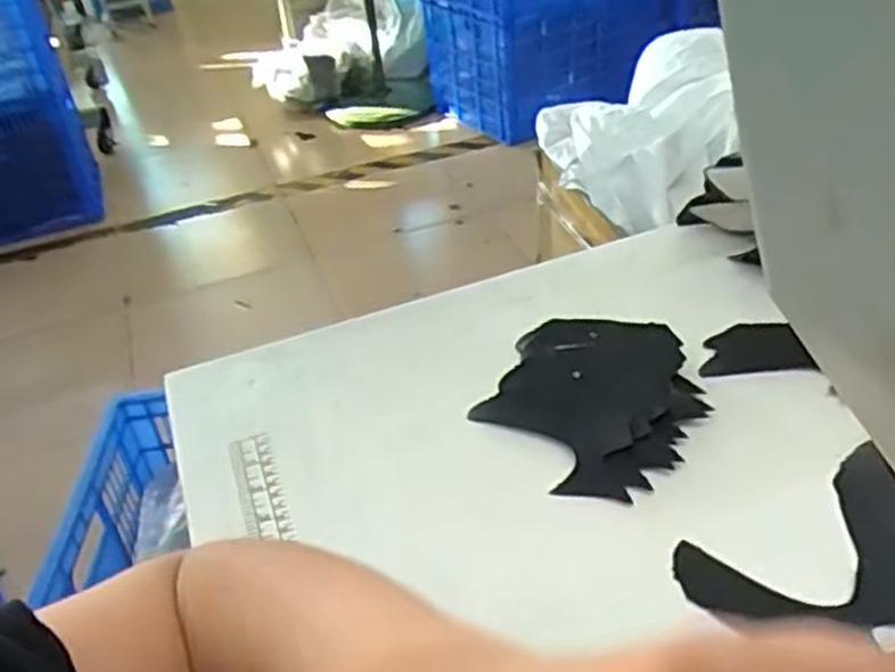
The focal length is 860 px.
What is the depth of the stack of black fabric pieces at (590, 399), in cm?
55.2
